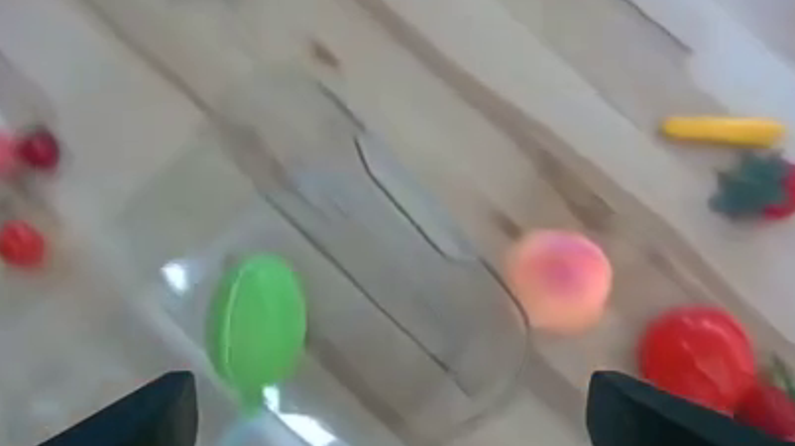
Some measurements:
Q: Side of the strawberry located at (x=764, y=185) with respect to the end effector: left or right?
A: Right
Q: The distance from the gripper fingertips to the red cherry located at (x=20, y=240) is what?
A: 30.8 cm
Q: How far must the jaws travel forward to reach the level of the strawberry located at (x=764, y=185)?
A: 24.0 cm
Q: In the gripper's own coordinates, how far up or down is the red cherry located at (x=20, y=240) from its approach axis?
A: Down: 4.2 cm
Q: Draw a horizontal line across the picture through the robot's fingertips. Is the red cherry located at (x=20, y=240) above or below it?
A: Above
